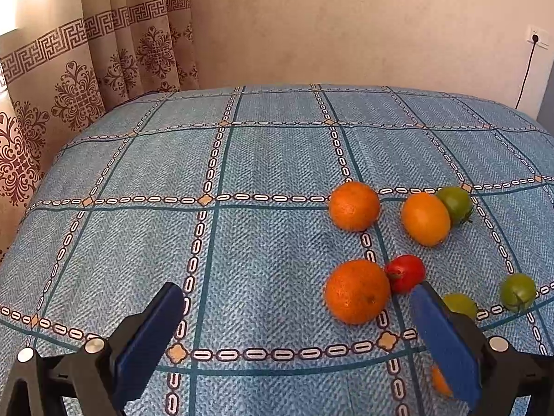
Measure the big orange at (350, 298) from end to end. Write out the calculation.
Real size: about 3.7 cm
Opposite edges: (335, 316), (379, 266)
Size in pixels = sqrt((379 - 335)^2 + (316 - 266)^2) = 67 px
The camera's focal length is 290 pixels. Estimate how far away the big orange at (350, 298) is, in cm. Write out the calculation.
Depth = focal length * real size / size in pixels = 290 * 3.7 / 67 = 16.0 cm
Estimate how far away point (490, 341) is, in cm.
6.4
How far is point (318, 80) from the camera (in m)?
1.030
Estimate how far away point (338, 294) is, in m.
0.148
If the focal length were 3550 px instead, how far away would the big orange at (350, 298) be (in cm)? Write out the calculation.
Depth = focal length * real size / size in pixels = 3550 * 3.7 / 67 = 196.0 cm
